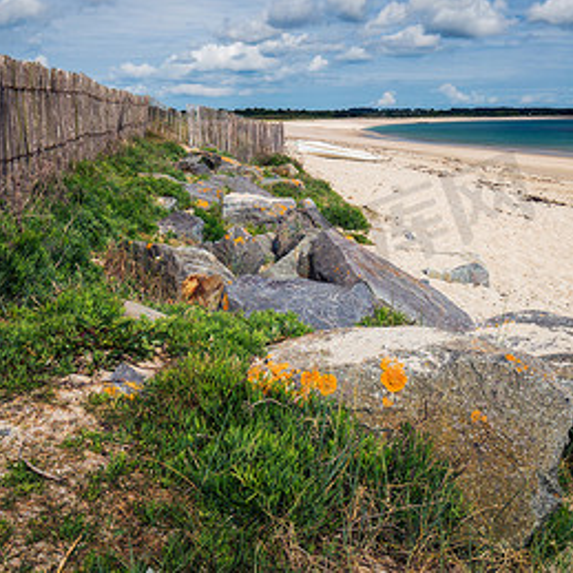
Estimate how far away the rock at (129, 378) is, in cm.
339.8
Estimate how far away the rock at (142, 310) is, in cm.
427.3
